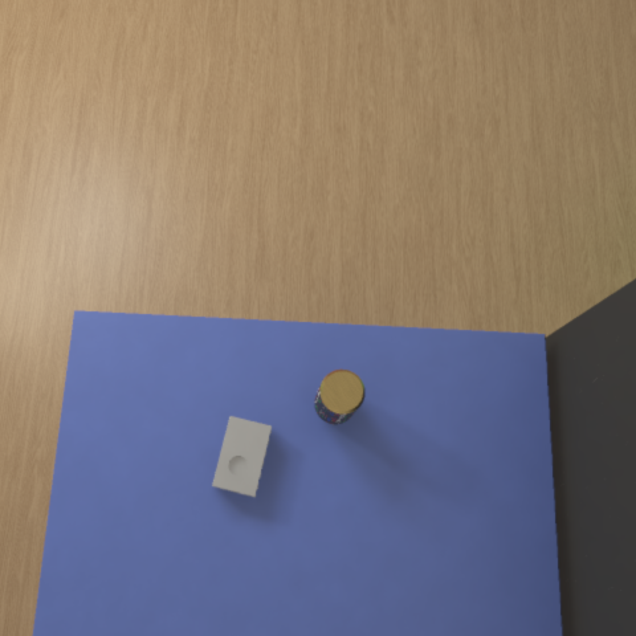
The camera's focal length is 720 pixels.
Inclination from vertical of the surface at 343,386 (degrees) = 90
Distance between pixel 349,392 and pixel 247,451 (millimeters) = 186
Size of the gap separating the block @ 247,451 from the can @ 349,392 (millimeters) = 76
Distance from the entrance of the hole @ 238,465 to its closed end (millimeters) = 6
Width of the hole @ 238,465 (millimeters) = 30
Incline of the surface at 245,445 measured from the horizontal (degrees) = 0
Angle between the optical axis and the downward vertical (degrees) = 16
